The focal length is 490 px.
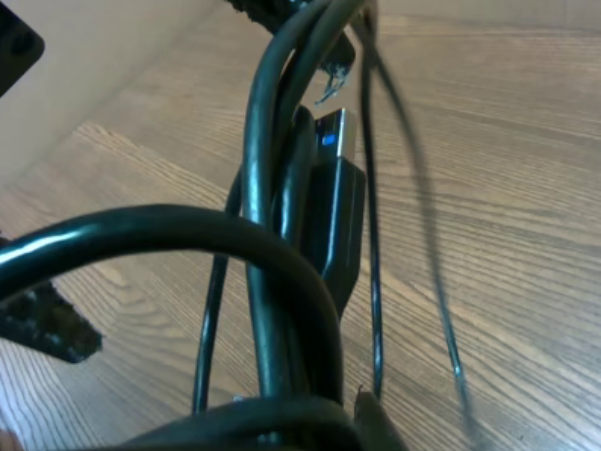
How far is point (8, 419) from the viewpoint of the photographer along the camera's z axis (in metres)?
0.539

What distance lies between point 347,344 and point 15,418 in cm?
37.5

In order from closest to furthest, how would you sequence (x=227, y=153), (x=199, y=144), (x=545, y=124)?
(x=545, y=124) < (x=227, y=153) < (x=199, y=144)

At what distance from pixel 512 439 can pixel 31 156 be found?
0.916m

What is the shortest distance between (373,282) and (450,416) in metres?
0.137

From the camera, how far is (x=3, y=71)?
14.3 cm

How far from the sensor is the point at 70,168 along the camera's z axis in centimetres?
85.8

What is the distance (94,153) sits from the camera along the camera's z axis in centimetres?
85.4

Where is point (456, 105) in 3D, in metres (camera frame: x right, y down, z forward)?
(0.181, -0.139, 0.559)

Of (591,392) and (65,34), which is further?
(65,34)

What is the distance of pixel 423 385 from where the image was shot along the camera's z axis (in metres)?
0.373

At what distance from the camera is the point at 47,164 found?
90.2 centimetres

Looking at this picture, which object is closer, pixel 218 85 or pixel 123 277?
pixel 123 277

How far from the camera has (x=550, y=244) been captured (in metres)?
0.401

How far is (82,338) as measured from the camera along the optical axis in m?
0.123

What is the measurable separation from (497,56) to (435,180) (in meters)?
0.207

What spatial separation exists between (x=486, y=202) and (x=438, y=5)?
1.177ft

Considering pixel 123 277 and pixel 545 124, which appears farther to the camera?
pixel 123 277

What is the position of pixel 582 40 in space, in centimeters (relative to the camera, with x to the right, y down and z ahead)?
(32.3, -21.3, 54.2)

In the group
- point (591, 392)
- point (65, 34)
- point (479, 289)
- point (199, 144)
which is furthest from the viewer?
point (65, 34)

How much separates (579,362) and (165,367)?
0.371 metres

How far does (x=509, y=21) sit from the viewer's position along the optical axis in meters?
0.613

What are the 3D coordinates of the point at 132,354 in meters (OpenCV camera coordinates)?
(-0.174, 0.136, 0.523)
